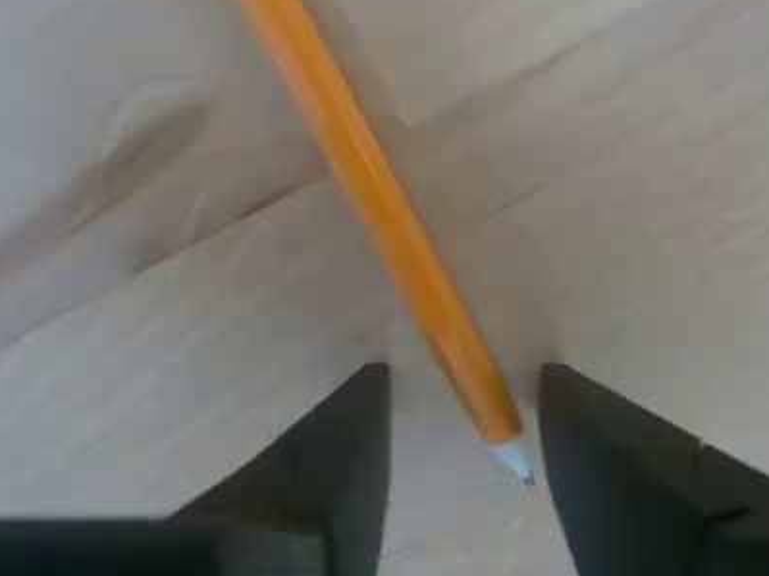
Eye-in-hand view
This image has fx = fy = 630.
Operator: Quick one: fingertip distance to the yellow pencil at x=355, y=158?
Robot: 4.6 centimeters
